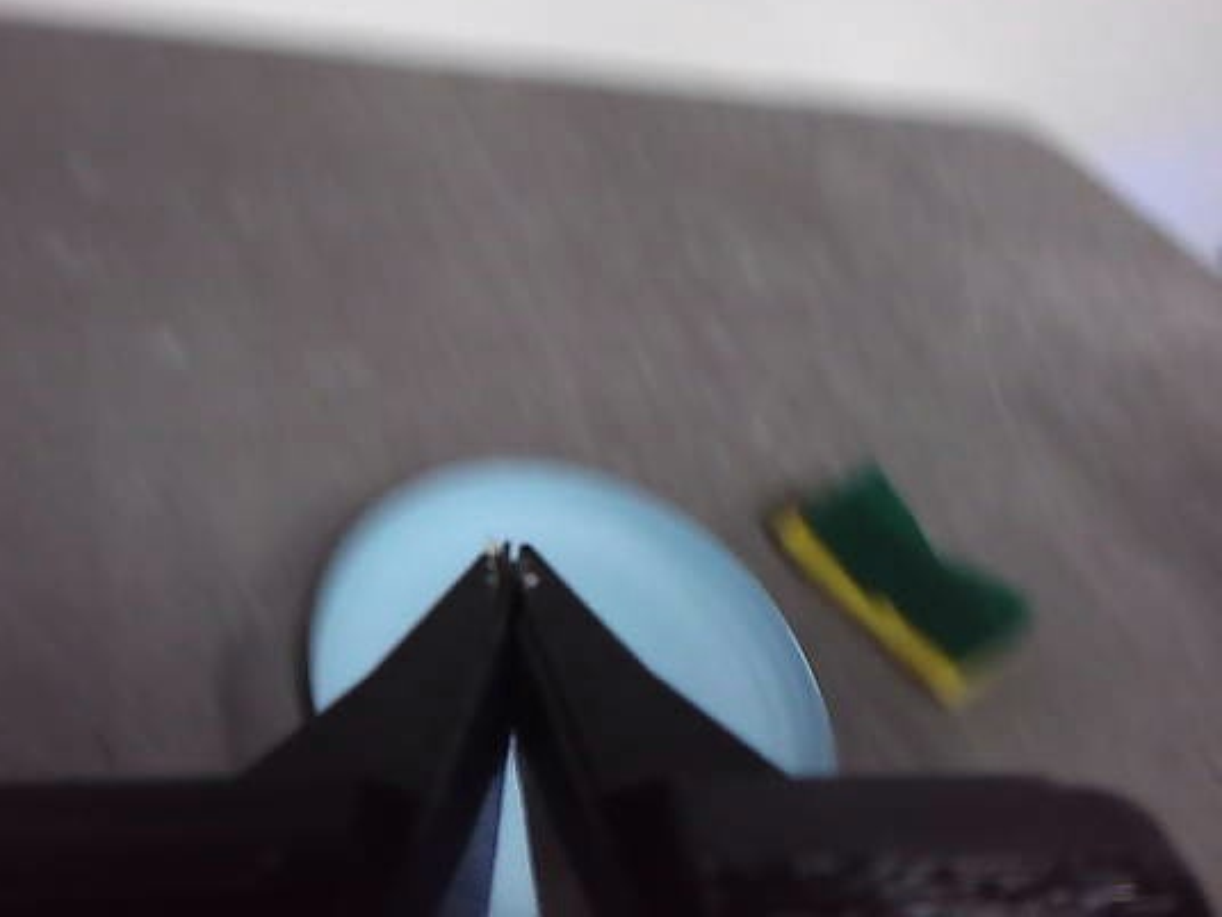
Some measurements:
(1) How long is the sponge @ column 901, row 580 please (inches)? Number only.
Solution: 4.5
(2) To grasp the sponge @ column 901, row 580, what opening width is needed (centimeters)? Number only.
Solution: 5.1
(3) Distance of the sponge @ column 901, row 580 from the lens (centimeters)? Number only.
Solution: 48.4
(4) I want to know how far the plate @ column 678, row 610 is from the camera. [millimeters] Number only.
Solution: 444
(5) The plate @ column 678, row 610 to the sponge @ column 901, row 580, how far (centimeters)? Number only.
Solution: 11.7
